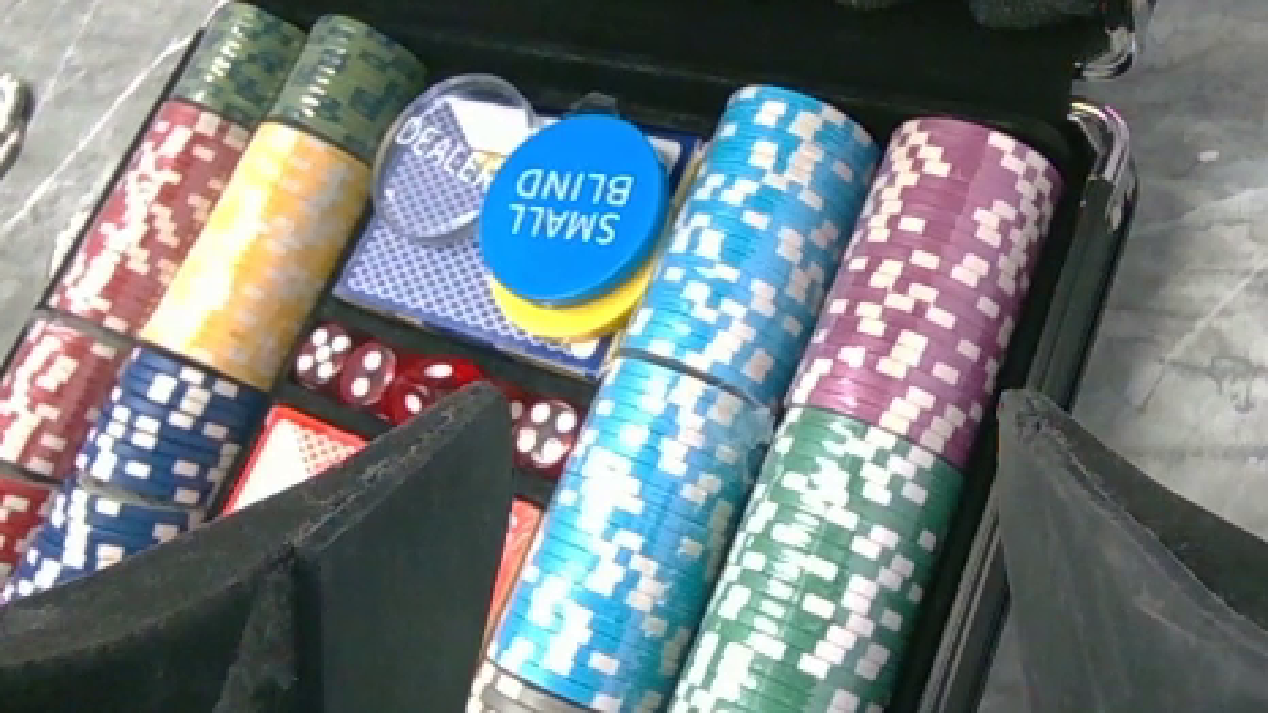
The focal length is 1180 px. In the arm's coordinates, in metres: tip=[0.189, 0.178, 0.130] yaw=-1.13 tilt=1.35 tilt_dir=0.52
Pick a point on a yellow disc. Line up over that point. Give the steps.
Yellow disc: at (591, 319)
Going straight down, the gripper lands at: (942, 567)
Gap right in the picture: about -0.080 m
Gap up in the picture: about 0.064 m
Picture right, in the arm's axes = (cos(yaw), sin(yaw)) = (cos(-1.13), sin(-1.13)) = (0.427, -0.904)
Picture up, in the arm's axes = (-sin(yaw), cos(yaw)) = (0.904, 0.427)
Move = gap right * picture right + gap up * picture up = -0.080 * (0.427, -0.904) + 0.064 * (0.904, 0.427) = (0.024, 0.100) m
Target = tip + move = (0.189, 0.178) + (0.024, 0.100) = (0.213, 0.278) m
Distance to move = sqrt(0.024^2 + 0.100^2) = 0.103 m
Lined up to begin with (within 0.02 m)? 0.103 >= 0.02, so no
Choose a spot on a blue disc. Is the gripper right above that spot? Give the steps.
Blue disc: at (575, 197)
Going straight down, the gripper lands at: (942, 567)
Gap right in the picture: about -0.083 m
Gap up in the picture: about 0.094 m
Picture right, in the arm's axes = (cos(yaw), sin(yaw)) = (cos(-1.13), sin(-1.13)) = (0.427, -0.904)
Picture up, in the arm's axes = (-sin(yaw), cos(yaw)) = (0.904, 0.427)
Move = gap right * picture right + gap up * picture up = -0.083 * (0.427, -0.904) + 0.094 * (0.904, 0.427) = (0.050, 0.115) m
Target = tip + move = (0.189, 0.178) + (0.050, 0.115) = (0.239, 0.293) m
Distance to move = sqrt(0.050^2 + 0.115^2) = 0.125 m
Lined up (within 0.02 m)? 0.125 >= 0.02, so no
